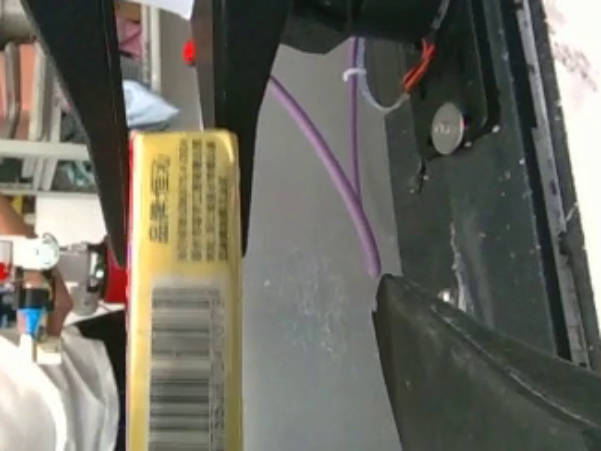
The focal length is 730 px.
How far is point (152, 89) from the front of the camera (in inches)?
81.47

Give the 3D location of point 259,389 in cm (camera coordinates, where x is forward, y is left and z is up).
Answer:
(74.7, 4.3, -16.6)

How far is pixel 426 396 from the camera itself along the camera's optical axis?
0.122 meters

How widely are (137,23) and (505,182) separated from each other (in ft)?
6.297

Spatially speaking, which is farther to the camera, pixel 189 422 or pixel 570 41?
pixel 570 41

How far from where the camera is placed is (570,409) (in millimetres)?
84

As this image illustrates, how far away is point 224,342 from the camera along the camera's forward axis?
0.123 meters

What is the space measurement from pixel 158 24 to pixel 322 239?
1.702m

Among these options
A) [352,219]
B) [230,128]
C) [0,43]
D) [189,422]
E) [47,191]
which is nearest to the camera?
[189,422]

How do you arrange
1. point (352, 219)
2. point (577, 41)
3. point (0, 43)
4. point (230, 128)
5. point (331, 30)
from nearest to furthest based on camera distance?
point (230, 128) → point (577, 41) → point (331, 30) → point (352, 219) → point (0, 43)

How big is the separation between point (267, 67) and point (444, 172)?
0.330 m

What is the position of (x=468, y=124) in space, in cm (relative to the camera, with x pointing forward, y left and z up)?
(42.9, -9.4, 5.8)

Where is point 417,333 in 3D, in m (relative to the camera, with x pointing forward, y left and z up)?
(0.127, -0.019, -0.018)

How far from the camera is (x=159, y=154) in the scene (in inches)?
5.07

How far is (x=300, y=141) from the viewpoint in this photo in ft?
2.169

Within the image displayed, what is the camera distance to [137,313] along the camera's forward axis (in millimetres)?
121

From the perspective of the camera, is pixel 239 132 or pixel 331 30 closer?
pixel 239 132

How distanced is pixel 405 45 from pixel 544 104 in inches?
4.64

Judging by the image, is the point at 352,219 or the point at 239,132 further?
the point at 352,219

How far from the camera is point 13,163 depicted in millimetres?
2247

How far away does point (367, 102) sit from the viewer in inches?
21.47

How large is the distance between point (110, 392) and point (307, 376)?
0.501 meters
